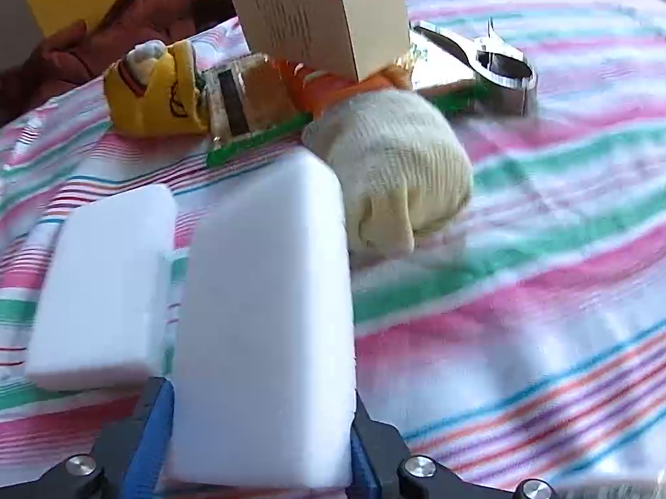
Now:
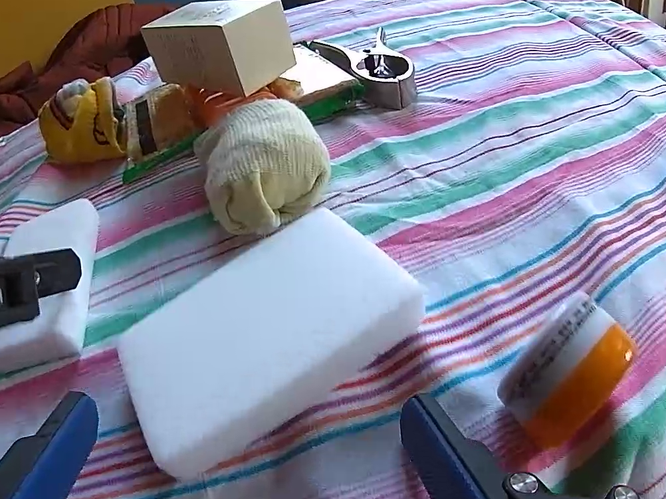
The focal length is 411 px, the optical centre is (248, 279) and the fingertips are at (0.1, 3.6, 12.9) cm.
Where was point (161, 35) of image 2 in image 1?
out of view
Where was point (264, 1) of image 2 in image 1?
out of view
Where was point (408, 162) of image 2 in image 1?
[540, 185]
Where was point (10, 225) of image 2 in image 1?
[67, 205]
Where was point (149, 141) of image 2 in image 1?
[239, 120]
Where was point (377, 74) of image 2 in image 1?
[498, 75]
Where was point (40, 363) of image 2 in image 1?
[102, 386]
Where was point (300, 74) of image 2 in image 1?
[413, 61]
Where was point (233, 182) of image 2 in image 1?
[374, 195]
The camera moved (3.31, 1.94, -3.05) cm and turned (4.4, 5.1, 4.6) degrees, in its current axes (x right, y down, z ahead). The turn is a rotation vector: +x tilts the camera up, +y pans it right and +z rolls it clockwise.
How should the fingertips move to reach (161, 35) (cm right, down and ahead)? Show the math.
In image 1: out of view, so can't triangulate
Depth by eye ≈ 23.8 cm
Right of the camera ≈ -5.9 cm
Down from the camera ≈ -16.6 cm
Offset = (right, down, depth) − fingertips = (-5.9, -16.6, 23.8) − (0.1, 3.6, 12.9) = (-6.0, -20.2, 10.9) cm
Between the fingers? no
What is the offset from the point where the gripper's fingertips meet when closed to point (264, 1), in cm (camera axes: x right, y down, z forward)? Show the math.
In image 1: out of view, so can't triangulate
Depth by eye ≈ 20.9 cm
Right of the camera ≈ 1.0 cm
Down from the camera ≈ -17.0 cm
Offset = (right, down, depth) − fingertips = (1.0, -17.0, 20.9) − (0.1, 3.6, 12.9) = (0.9, -20.6, 8.0) cm
Between the fingers? no
